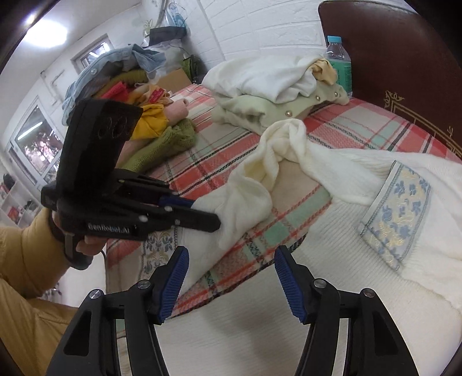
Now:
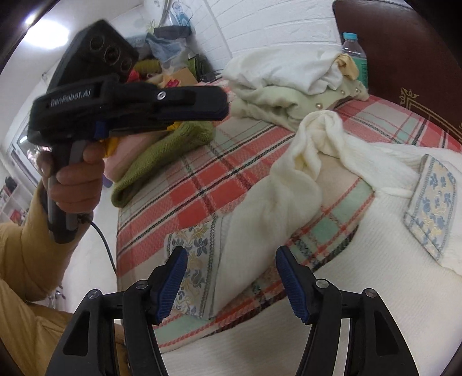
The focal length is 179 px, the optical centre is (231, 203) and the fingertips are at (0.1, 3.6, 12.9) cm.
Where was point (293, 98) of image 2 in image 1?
[261, 108]
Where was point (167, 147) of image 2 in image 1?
[151, 154]
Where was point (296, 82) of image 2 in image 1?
[265, 92]
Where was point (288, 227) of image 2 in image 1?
[236, 230]
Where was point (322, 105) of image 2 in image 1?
[292, 112]
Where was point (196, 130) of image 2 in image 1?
[177, 138]
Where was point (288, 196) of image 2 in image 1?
[238, 201]
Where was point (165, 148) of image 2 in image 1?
[150, 154]
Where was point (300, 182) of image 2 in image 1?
[250, 188]
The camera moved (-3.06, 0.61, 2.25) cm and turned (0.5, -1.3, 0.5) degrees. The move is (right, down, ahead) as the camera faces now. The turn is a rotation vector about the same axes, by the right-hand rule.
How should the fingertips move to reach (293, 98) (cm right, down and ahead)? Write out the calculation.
Match in image 1: (261, 108)
Lens distortion: too large to triangulate
Depth by eye ≈ 19.5 cm
Right of the camera ≈ 8.1 cm
Down from the camera ≈ -13.7 cm
From the fingertips = (right, down, depth) - fingertips = (8.1, -13.7, 19.5) - (0.1, 3.6, 12.9) = (8.0, -17.3, 6.6) cm
Would closing now pinch that exact spot? no
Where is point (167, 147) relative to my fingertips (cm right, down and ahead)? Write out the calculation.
Match in image 1: (151, 154)
Lens distortion: too large to triangulate
Depth by eye ≈ 27.2 cm
Right of the camera ≈ -10.5 cm
Down from the camera ≈ -9.2 cm
From the fingertips = (right, down, depth) - fingertips = (-10.5, -9.2, 27.2) - (0.1, 3.6, 12.9) = (-10.6, -12.8, 14.3) cm
Would closing now pinch that exact spot? no
